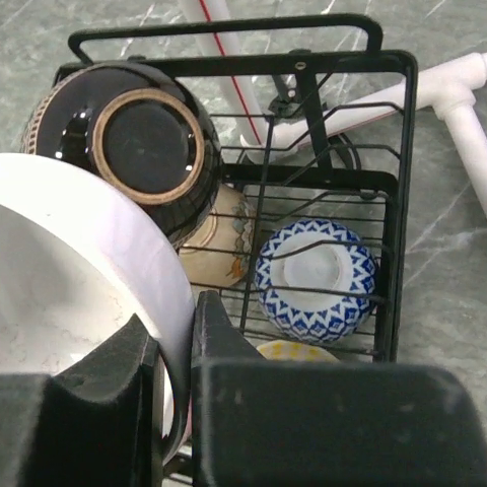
* **the blue-white bowl near (317, 317) span across (m):** 0.102
* **depth reading for the blue-white bowl near (317, 317) (m):** 0.370
* **real distance the blue-white bowl near (317, 317) to the tan bowl near (215, 269) (m):** 0.100
